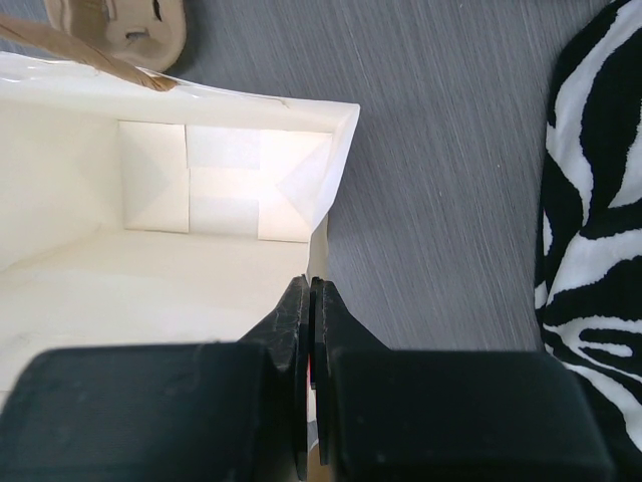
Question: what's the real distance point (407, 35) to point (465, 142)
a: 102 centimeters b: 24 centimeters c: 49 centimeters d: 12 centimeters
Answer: d

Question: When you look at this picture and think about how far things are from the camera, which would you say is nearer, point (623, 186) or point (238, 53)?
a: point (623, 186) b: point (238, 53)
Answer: a

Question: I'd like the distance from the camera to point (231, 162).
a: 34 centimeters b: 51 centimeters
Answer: a

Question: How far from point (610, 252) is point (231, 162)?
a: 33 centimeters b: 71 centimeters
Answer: a

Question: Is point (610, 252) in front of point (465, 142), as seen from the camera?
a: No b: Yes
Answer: b

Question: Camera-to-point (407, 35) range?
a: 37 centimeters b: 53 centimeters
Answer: a

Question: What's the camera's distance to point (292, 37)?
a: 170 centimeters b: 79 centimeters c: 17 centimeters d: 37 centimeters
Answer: d

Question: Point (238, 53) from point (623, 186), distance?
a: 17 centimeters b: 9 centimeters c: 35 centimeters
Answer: c

